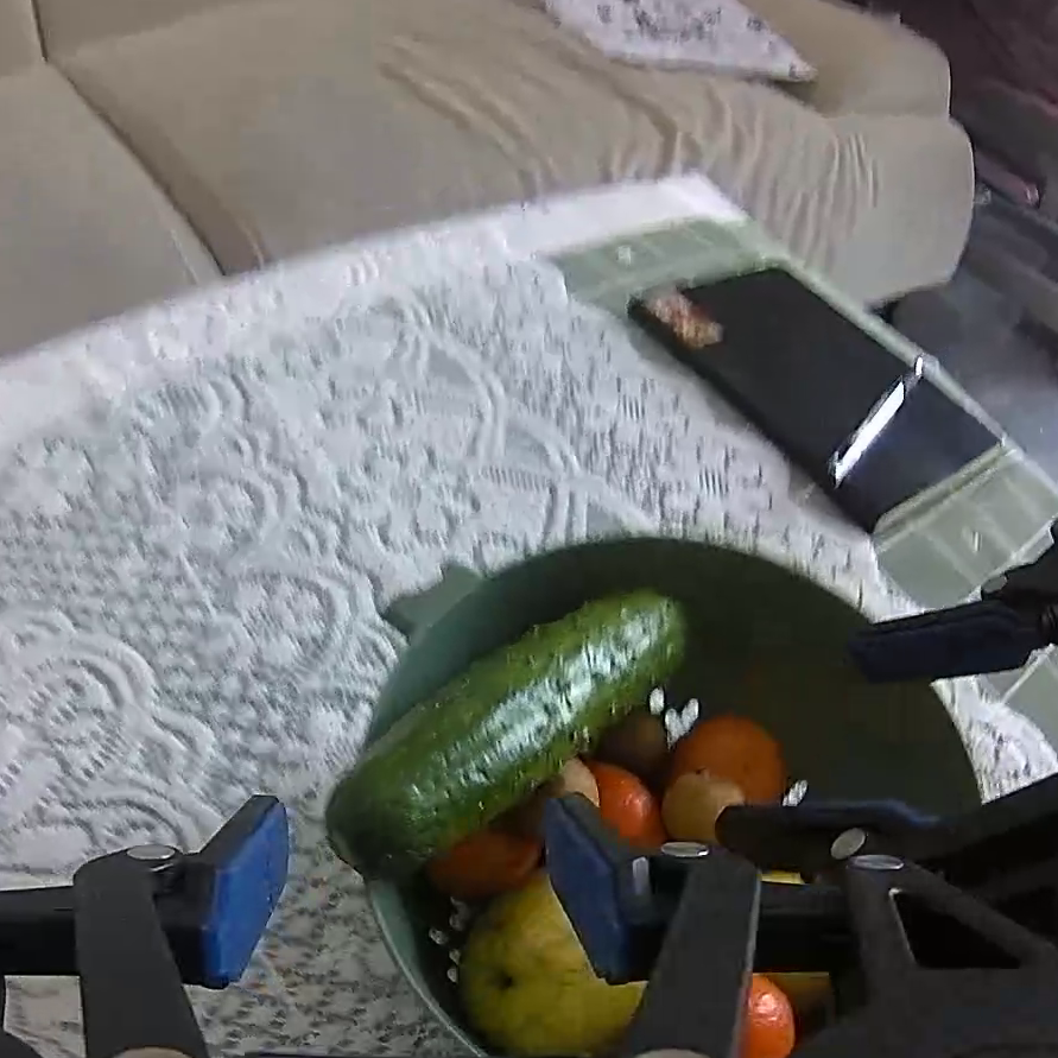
If the hand sits mid-frame, which side of it, right or left, has more room to spare because of the phone seen at (856, 412)? Answer: Left.
Reading the image from its top edge downward, does the cucumber seen at (500, 729) come after the phone seen at (856, 412)? Answer: Yes.
Suppose the lens is sharp at the distance of the cucumber seen at (500, 729). Is the phone seen at (856, 412) blurry from being in front of the focus or behind the focus? Answer: Behind the focus.
If the photo is revealed on screen with a downward wipe, which of the phone seen at (856, 412) or the cucumber seen at (500, 729) shows up first? Answer: The phone.
Starting at the cucumber seen at (500, 729) and applying the offset to the phone seen at (856, 412) twice, on which side of the phone seen at (856, 412) do you land, right or left? Answer: Right.
